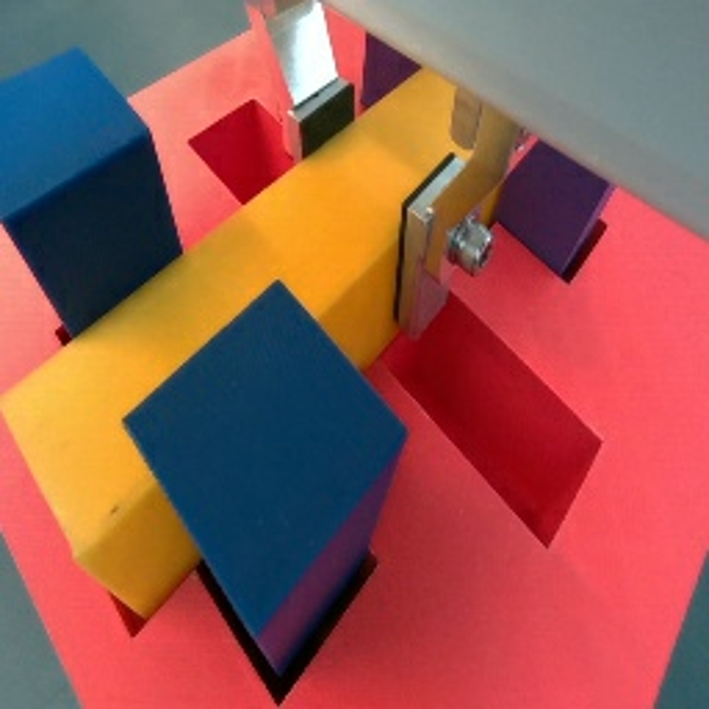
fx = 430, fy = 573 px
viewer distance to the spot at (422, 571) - 109 millimeters.
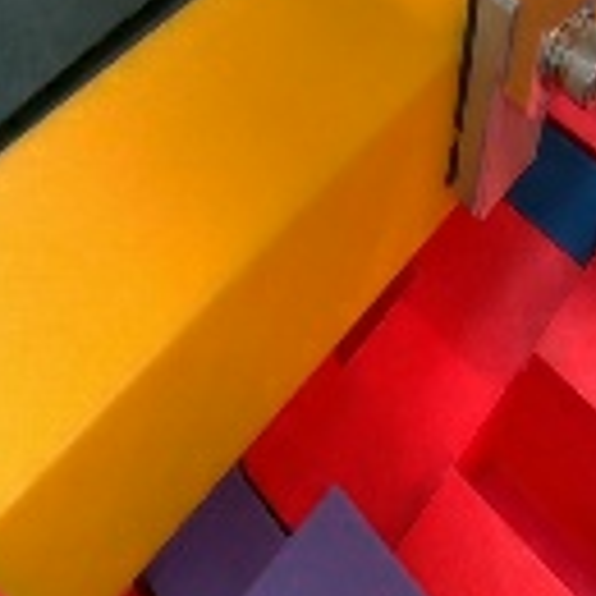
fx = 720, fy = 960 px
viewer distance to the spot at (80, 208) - 100 millimeters.
